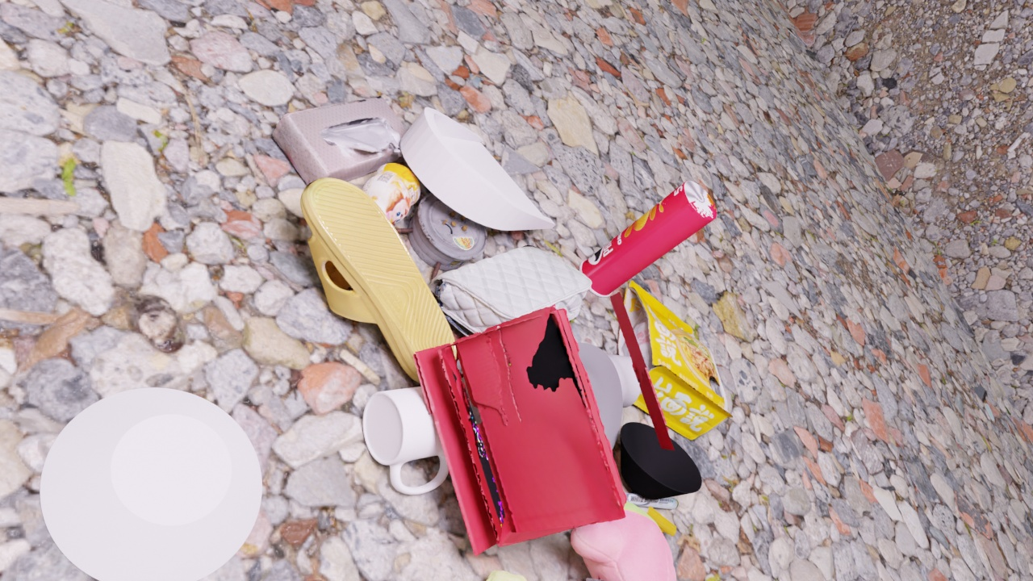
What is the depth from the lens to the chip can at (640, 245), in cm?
110.5
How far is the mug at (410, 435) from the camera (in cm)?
77.4
